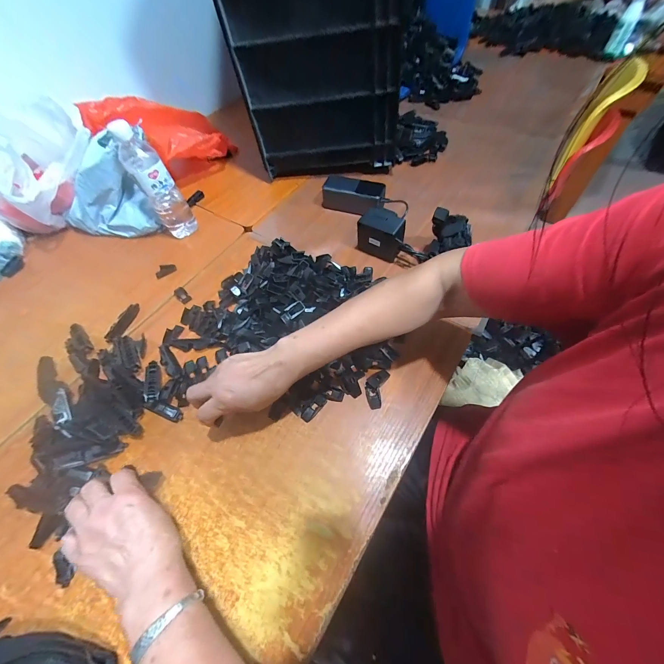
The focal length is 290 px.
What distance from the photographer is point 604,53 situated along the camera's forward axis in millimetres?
1126

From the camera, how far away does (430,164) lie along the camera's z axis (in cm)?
74.8

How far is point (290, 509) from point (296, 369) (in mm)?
177

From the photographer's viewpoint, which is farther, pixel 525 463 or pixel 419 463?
pixel 419 463

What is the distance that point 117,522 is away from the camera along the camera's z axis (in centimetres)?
29.4

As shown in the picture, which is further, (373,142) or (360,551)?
(373,142)

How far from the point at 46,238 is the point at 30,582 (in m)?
0.681

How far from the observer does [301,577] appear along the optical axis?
0.331 meters

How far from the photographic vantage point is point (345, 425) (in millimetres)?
413

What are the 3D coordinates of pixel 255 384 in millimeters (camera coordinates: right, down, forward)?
(-91, 63, 350)

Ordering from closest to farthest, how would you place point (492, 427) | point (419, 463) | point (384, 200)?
point (492, 427) < point (419, 463) < point (384, 200)

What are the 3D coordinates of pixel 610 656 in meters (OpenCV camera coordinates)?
(0.149, 0.174, 0.158)

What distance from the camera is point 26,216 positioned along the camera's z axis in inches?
24.10

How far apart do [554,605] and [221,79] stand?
4.654 ft

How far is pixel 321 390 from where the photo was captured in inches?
17.26

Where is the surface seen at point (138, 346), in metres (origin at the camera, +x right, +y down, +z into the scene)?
(-0.324, 0.025, 0.493)

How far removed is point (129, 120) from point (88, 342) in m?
0.543

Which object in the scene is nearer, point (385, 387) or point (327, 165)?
point (385, 387)

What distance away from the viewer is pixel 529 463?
25.4 cm

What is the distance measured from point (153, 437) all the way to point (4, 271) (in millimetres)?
542

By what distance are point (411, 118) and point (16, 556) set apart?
1148mm

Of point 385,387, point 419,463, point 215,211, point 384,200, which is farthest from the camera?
point 215,211

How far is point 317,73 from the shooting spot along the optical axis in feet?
2.057
